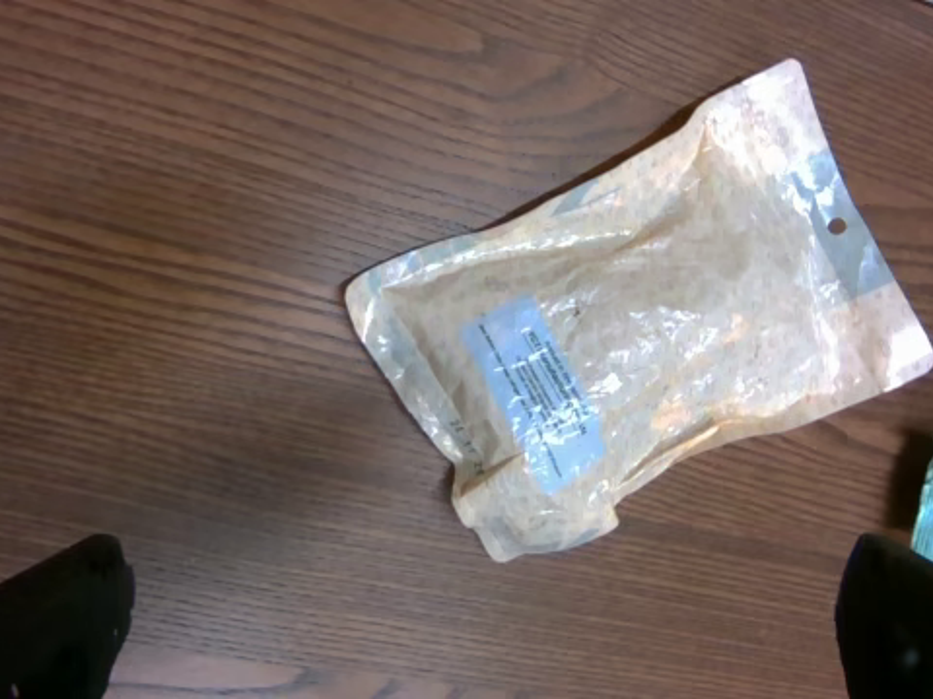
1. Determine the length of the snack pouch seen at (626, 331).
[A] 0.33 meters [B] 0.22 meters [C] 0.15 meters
[B]
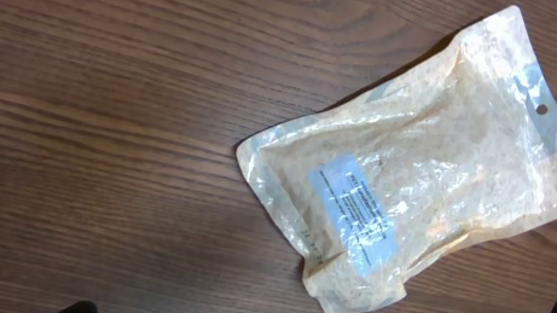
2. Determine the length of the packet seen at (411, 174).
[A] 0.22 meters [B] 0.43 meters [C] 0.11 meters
[A]
